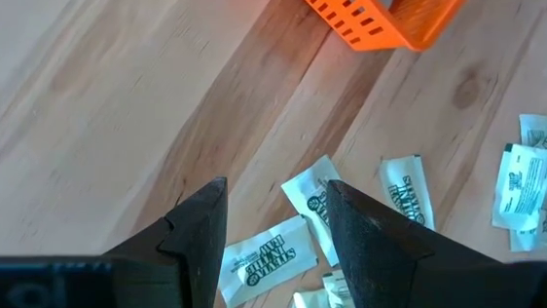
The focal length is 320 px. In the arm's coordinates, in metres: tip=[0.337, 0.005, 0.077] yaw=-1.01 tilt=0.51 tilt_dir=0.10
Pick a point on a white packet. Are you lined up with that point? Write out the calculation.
White packet: at (272, 256)
Going straight down, the gripper lands at: (237, 188)
Error right in the image ~ 0.022 m
Error up in the image ~ -0.041 m
Image right, in the arm's axes = (cos(yaw), sin(yaw)) = (cos(-1.01), sin(-1.01)) = (0.532, -0.847)
Image up, in the arm's axes = (-sin(yaw), cos(yaw)) = (0.847, 0.532)
Move = error right * image right + error up * image up = 0.022 * (0.532, -0.847) + (-0.041) * (0.847, 0.532) = (-0.023, -0.040) m
Goal = tip + move = (0.337, 0.005) + (-0.023, -0.040) = (0.314, -0.035) m
Distance to move = sqrt((-0.023)**2 + (-0.040)**2) = 0.046 m
Lined up (within 0.02 m)? 0.046 >= 0.02, so no
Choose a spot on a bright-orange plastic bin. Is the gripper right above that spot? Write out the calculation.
Bright-orange plastic bin: at (373, 26)
Going straight down, the gripper lands at: (237, 188)
Error right in the image ~ 0.063 m
Error up in the image ~ 0.085 m
Image right, in the arm's axes = (cos(yaw), sin(yaw)) = (cos(-1.01), sin(-1.01)) = (0.532, -0.847)
Image up, in the arm's axes = (-sin(yaw), cos(yaw)) = (0.847, 0.532)
Move = error right * image right + error up * image up = 0.063 * (0.532, -0.847) + 0.085 * (0.847, 0.532) = (0.106, -0.008) m
Goal = tip + move = (0.337, 0.005) + (0.106, -0.008) = (0.443, -0.003) m
Distance to move = sqrt(0.106**2 + (-0.008)**2) = 0.106 m
Lined up (within 0.02 m)? 0.106 >= 0.02, so no
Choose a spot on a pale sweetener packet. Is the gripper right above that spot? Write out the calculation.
Pale sweetener packet: at (401, 172)
Going straight down, the gripper lands at: (237, 188)
Error right in the image ~ 0.112 m
Error up in the image ~ 0.009 m
Image right, in the arm's axes = (cos(yaw), sin(yaw)) = (cos(-1.01), sin(-1.01)) = (0.532, -0.847)
Image up, in the arm's axes = (-sin(yaw), cos(yaw)) = (0.847, 0.532)
Move = error right * image right + error up * image up = 0.112 * (0.532, -0.847) + 0.009 * (0.847, 0.532) = (0.067, -0.090) m
Goal = tip + move = (0.337, 0.005) + (0.067, -0.090) = (0.404, -0.085) m
Distance to move = sqrt(0.067**2 + (-0.090)**2) = 0.112 m
Lined up (within 0.02 m)? 0.112 >= 0.02, so no
